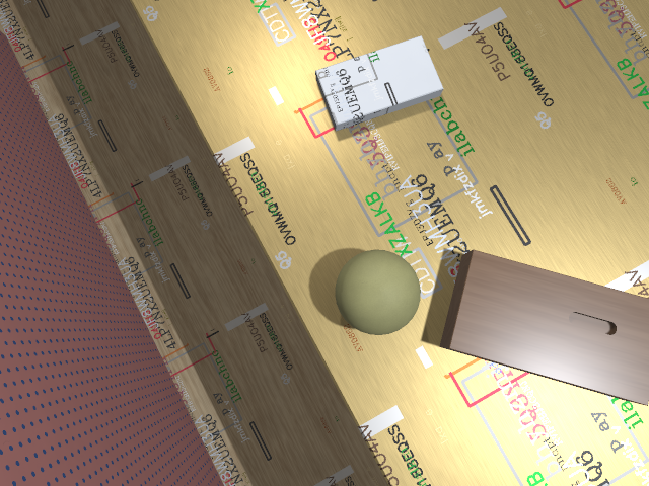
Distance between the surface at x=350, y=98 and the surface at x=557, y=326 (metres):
0.25
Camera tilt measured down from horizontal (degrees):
81
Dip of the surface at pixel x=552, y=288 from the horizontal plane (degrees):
0
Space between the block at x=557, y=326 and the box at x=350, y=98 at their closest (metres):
0.14
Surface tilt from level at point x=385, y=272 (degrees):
22
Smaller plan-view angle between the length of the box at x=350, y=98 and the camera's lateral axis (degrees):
20
